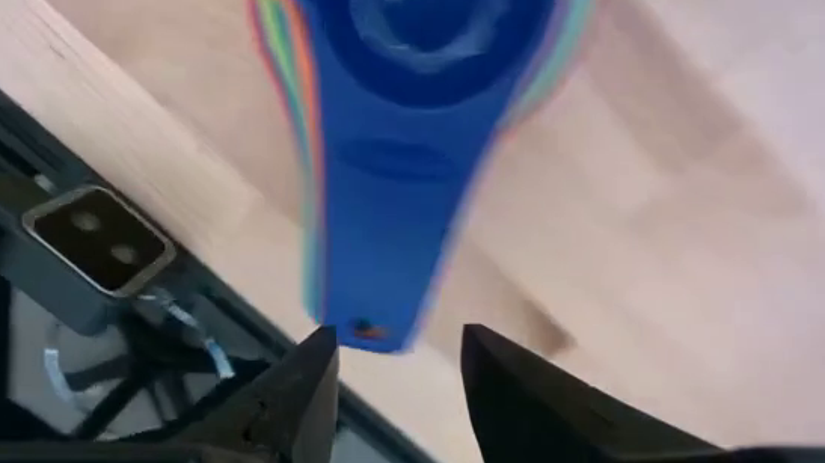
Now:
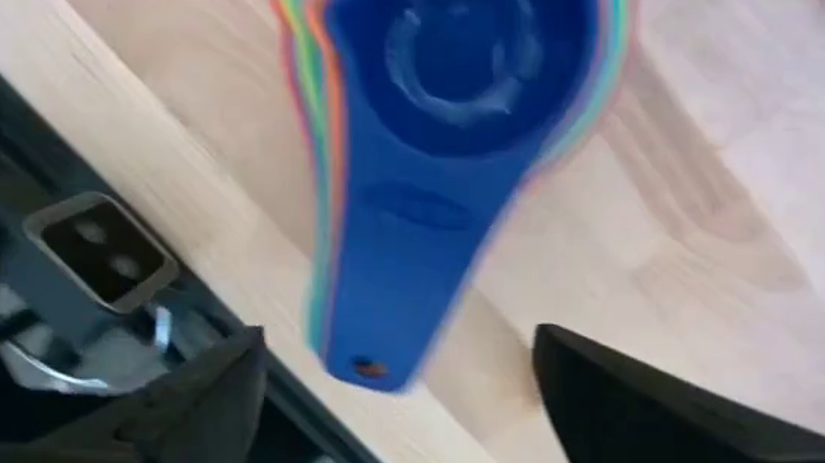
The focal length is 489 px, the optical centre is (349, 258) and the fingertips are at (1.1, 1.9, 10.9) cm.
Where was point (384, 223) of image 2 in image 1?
[365, 181]
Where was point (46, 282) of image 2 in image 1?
[47, 276]
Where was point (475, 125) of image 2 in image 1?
[449, 72]
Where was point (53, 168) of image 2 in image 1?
[46, 164]
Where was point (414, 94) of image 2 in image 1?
[383, 45]
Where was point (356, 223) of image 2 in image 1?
[338, 184]
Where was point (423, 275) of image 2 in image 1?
[409, 229]
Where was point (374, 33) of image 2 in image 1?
out of view
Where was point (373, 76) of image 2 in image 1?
[339, 30]
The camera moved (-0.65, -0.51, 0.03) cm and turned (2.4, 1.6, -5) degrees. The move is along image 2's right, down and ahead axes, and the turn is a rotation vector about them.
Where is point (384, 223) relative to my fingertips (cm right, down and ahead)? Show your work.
Match in image 1: (365, 181)
Lens distortion: small
Corrected for the turn = (365, 181) rotated by (-2.4, -1.6, 5) degrees = (357, 203)
Disparity in x = 357 - 384 = -27 px
Pixels from centre = 357 - 349 = 8 px
Depth = (focal length * move right - pixels from centre * move ahead) / disparity = (489 * (-0.65) - 8 * 0.03) / (-27) = (-317.85 - 0.24) / (-27) = -318.09 / (-27) = 11.8 cm
Right of the camera = (x - centre x) * depth / focal length = (384 - 349) * 11.8 / 489 = 0.8 cm
Down from the camera = (y - centre y) * depth / focal length = (223 - 258) * 11.8 / 489 = -0.8 cm
Offset = (right, down, depth) - fingertips = (0.8, -0.8, 11.8) - (1.1, 1.9, 10.9) = (-0.3, -2.7, 0.9) cm
If I closed now, would that point be between the fingertips? no
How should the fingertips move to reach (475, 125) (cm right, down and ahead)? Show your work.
Match in image 1: (449, 72)
Lens distortion: small
Corrected for the turn = (449, 72) rotated by (-2.4, -1.6, 5) degrees = (448, 105)
Disparity in x = 448 - 475 = -27 px
Pixels from centre = 448 - 349 = 99 px
Depth = (focal length * move right - pixels from centre * move ahead) / disparity = (489 * (-0.65) - 99 * 0.03) / (-27) = (-317.85 - 2.97) / (-27) = -320.82 / (-27) = 11.9 cm
Right of the camera = (x - centre x) * depth / focal length = (475 - 349) * 11.9 / 489 = 3.1 cm
Down from the camera = (y - centre y) * depth / focal length = (125 - 258) * 11.9 / 489 = -3.2 cm
Offset = (right, down, depth) - fingertips = (3.1, -3.2, 11.9) - (1.1, 1.9, 10.9) = (2.0, -5.1, 1.0) cm
If I closed now, would that point be between the fingertips? no
